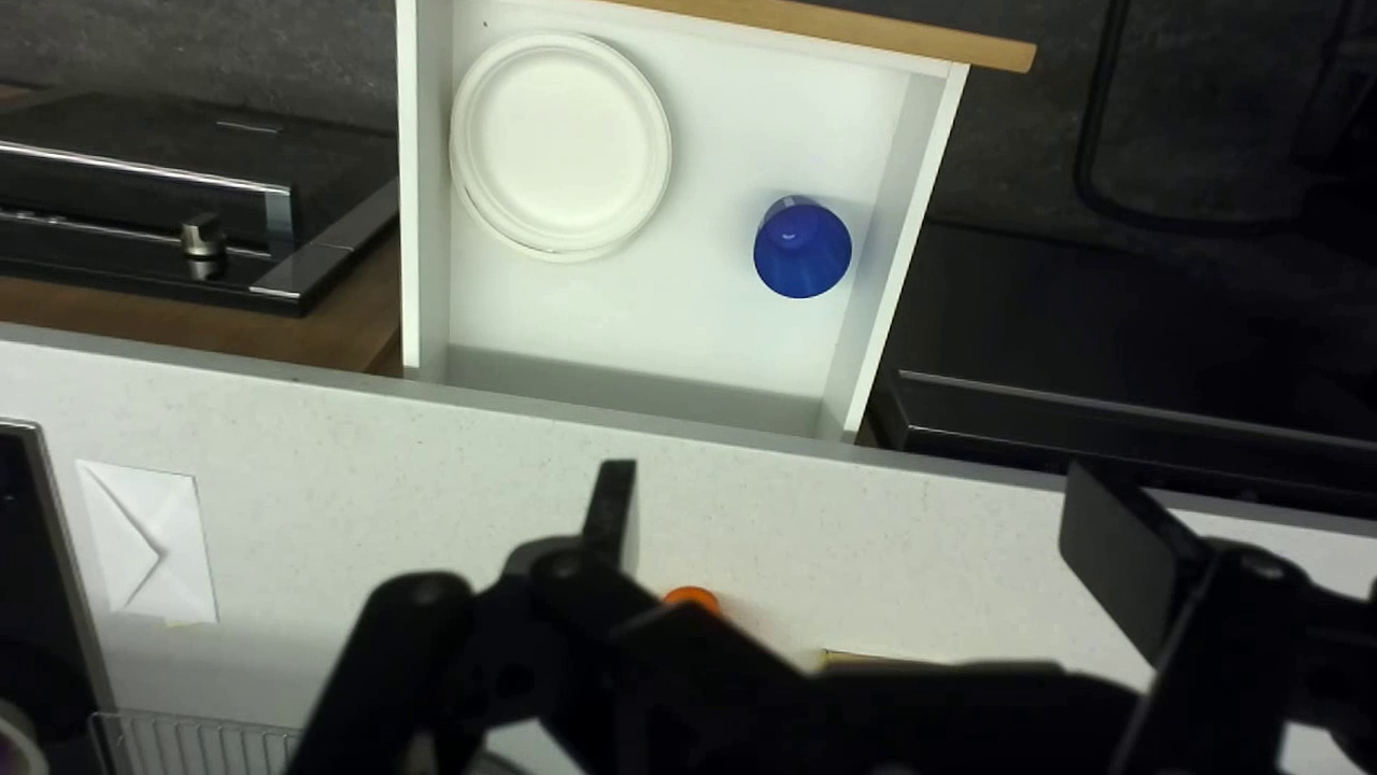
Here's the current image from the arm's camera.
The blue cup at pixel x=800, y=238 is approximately 7.6 centimeters in width.
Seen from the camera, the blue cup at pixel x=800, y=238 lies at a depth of 60.7 centimeters.
